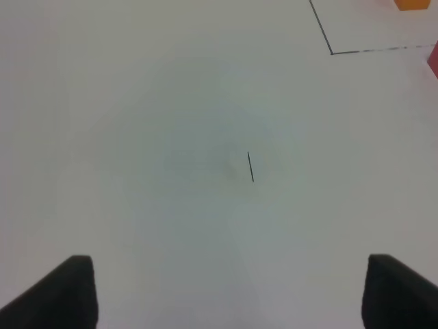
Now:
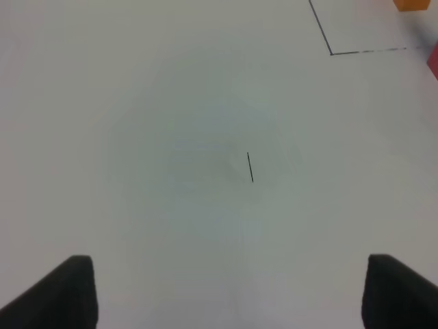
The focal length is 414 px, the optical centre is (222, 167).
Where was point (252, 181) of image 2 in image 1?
[253, 181]
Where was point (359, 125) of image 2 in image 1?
[360, 125]
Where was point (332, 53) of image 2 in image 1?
[332, 53]
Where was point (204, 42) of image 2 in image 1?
[204, 41]
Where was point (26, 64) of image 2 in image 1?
[26, 63]
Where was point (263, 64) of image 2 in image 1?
[263, 63]
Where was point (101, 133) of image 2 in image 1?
[101, 133]
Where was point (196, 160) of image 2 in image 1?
[196, 159]
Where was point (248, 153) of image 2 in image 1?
[248, 153]
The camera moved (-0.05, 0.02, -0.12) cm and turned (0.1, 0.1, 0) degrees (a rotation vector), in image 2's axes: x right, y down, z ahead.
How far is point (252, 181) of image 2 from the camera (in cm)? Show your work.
Match in image 1: (253, 181)
Lens distortion: small
With the camera's turn undone = (253, 181) rotated by (-0.1, -0.1, 0) degrees = (252, 182)
Parallax in y = 182 - 181 = 1 px, too small to triangulate
Depth by eye ≈ 41.3 cm
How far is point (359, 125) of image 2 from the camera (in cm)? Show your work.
Match in image 1: (360, 125)
Lens distortion: small
With the camera's turn undone = (360, 125) rotated by (-0.1, -0.1, 0) degrees = (359, 126)
Parallax in y = 126 - 125 = 1 px, too small to triangulate
Depth by eye ≈ 45.4 cm
